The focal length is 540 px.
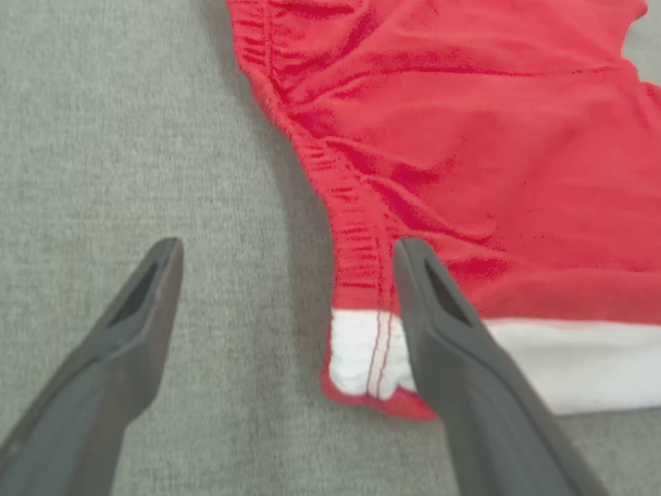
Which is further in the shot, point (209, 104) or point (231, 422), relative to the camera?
point (209, 104)

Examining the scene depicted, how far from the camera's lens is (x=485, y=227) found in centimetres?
17.7

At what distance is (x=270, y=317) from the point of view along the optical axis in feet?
0.50

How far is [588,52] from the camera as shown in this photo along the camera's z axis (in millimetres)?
284

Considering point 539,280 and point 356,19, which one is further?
point 356,19

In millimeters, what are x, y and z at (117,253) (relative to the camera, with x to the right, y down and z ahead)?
(-59, 2, 145)

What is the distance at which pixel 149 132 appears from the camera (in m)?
0.17

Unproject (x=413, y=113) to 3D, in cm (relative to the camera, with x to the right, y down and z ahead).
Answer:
(2.9, -4.7, 18.7)

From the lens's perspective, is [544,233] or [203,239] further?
[544,233]

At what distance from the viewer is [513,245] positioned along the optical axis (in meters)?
0.19

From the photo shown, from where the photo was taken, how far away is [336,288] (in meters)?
0.14

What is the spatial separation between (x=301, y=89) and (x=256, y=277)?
2.96 inches

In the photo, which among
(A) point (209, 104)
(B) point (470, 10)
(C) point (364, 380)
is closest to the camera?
(C) point (364, 380)

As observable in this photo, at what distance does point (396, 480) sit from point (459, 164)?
0.10m

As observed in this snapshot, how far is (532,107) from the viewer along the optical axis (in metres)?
0.22

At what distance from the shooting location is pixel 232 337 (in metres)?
0.15

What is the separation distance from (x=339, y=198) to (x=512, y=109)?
0.09 metres

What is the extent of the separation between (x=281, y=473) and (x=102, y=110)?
0.12 m

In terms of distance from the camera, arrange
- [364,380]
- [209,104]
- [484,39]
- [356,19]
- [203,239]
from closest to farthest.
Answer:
[364,380], [203,239], [209,104], [356,19], [484,39]

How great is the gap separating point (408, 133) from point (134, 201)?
0.09 m

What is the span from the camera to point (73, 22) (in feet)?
0.61

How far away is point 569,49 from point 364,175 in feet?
0.60

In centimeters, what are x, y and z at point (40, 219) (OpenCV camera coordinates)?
(-8.1, -0.8, 14.2)
